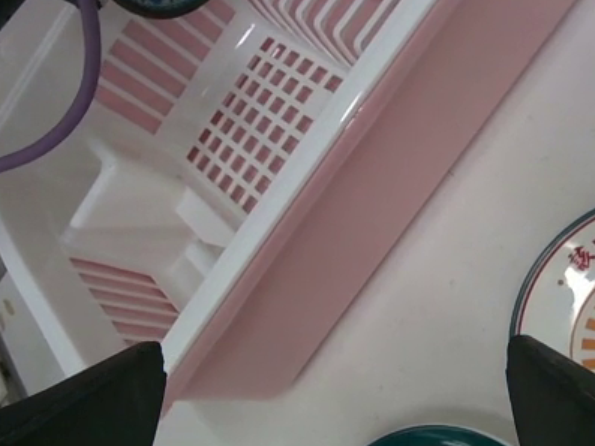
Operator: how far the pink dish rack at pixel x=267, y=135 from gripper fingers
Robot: 38.4 cm
